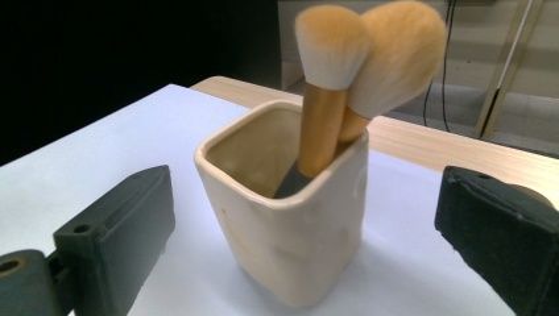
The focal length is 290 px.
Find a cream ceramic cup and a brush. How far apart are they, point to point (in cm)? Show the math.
Cream ceramic cup: at (294, 233), depth ~ 13.6 cm
Brush: at (331, 32), depth ~ 11.1 cm
Gap in the image plane ~ 8.6 cm
Depth gap = 13.6 - 11.1 = 2.5 cm
Distance = sqrt(gap in the image plane**2 + depth gap**2) = sqrt(8.6**2 + 2.5**2) = 9.0 cm
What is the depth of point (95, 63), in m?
0.882
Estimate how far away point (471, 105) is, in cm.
134.0
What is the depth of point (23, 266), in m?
0.052
